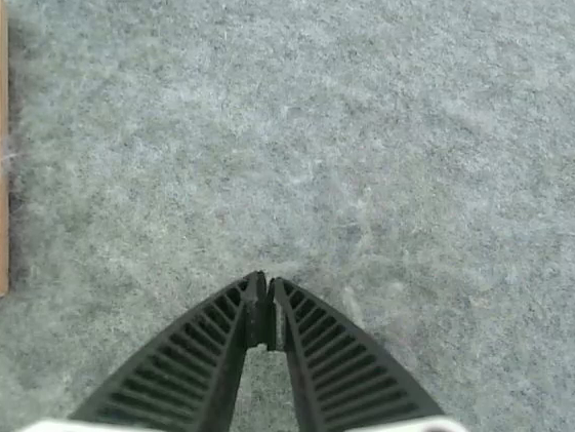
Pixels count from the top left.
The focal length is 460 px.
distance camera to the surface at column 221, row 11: 22.2 cm
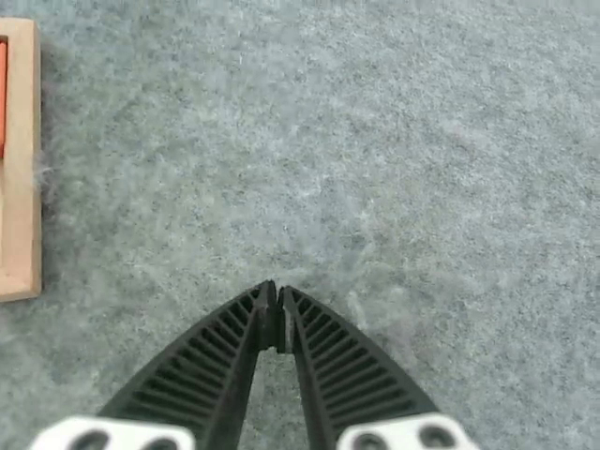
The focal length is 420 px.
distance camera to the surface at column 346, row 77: 22.8 cm
